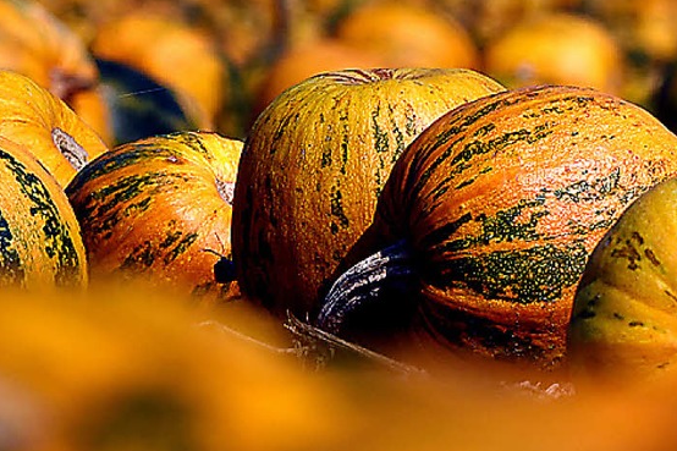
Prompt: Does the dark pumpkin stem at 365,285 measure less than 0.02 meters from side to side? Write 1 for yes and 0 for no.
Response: 0

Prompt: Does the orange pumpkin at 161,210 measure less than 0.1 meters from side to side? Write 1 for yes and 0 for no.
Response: 0

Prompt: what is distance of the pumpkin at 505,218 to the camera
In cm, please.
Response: About 159.7 centimeters.

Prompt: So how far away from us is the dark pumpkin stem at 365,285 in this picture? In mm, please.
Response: Maybe 1650 millimeters.

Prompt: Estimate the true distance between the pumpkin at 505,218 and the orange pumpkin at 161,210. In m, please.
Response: Roughly 0.428 meters in a straight line.

